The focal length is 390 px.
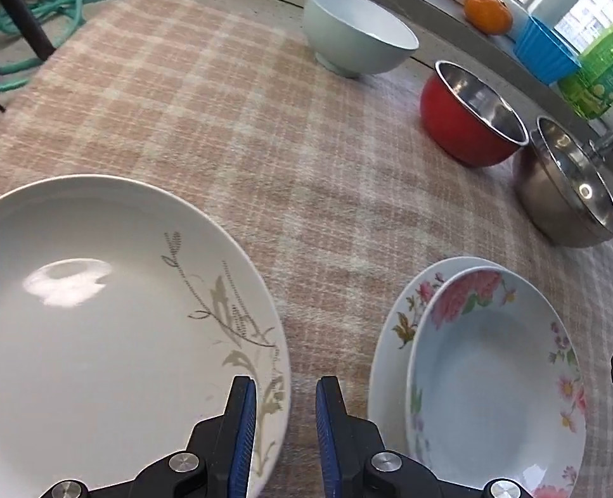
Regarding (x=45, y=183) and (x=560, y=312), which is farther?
(x=560, y=312)

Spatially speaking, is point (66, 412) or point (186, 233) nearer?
point (66, 412)

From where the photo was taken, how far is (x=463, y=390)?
8.49 inches

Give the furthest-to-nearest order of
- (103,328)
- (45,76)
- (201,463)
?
1. (45,76)
2. (103,328)
3. (201,463)

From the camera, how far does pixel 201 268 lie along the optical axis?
0.18 meters

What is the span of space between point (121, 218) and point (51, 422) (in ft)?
0.34

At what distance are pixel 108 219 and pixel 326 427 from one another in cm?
14.4

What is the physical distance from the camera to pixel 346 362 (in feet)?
0.68

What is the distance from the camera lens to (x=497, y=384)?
22.7 centimetres

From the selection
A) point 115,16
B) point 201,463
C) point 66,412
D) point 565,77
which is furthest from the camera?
point 565,77

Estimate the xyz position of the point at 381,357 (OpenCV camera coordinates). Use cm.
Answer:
(3.7, 5.3, 18.5)

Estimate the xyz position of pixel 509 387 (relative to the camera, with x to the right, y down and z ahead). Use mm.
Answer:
(140, 91, 229)

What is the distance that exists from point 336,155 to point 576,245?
0.851ft

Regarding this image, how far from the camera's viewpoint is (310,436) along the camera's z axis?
180mm

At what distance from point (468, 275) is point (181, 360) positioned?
16.5 cm

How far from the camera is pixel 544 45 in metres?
0.44

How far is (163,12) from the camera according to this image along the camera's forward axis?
293mm

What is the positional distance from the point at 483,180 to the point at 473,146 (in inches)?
1.99

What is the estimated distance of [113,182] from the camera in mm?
168

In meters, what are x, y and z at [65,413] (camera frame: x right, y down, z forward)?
(-0.109, 0.072, 0.140)

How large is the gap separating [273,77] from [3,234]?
0.755ft

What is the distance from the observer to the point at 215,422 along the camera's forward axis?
0.09 meters
